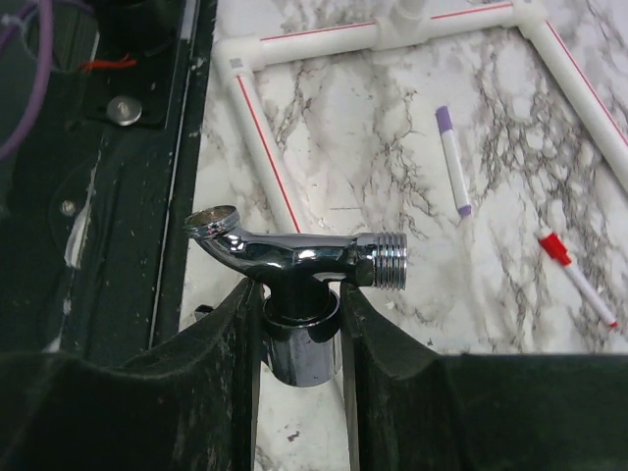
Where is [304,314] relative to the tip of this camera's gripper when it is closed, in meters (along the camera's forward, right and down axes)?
(-0.017, 0.002, 0.007)

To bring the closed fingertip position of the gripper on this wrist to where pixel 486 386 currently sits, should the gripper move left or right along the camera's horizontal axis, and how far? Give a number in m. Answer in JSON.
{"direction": "right", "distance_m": 0.020}

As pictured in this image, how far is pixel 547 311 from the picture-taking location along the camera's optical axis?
1.186ft

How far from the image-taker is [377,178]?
37.6cm

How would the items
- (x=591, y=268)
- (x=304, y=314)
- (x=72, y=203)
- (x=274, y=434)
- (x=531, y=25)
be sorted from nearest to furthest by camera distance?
(x=304, y=314)
(x=274, y=434)
(x=72, y=203)
(x=591, y=268)
(x=531, y=25)

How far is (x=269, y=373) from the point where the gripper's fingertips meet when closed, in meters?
0.179

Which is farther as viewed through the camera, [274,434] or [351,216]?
[351,216]

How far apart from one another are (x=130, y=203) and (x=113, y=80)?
12.5 centimetres

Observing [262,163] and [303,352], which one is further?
[262,163]

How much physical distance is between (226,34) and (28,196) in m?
0.245

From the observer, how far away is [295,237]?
0.431 feet

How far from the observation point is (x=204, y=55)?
1.292 feet

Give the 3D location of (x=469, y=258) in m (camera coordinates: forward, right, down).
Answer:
(0.365, 0.145, 0.019)

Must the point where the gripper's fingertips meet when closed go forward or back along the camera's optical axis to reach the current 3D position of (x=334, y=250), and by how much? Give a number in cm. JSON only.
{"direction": "back", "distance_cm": 2.5}

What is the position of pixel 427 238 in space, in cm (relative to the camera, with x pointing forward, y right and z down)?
(36.4, 10.4, 0.1)

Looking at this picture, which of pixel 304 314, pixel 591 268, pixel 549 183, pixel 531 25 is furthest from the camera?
pixel 531 25

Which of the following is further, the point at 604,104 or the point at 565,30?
the point at 565,30

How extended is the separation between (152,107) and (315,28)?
0.200 m

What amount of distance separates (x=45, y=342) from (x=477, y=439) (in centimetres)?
33.4

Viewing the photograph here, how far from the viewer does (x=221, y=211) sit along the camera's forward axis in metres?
0.135

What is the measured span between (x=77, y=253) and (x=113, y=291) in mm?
43

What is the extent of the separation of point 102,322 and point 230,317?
24.3 cm

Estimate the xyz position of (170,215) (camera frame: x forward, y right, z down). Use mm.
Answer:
(332, -127, -20)

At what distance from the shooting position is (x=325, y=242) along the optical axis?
127 mm

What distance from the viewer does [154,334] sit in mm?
298

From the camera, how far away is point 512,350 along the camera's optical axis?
343mm

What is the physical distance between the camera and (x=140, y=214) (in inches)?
12.83
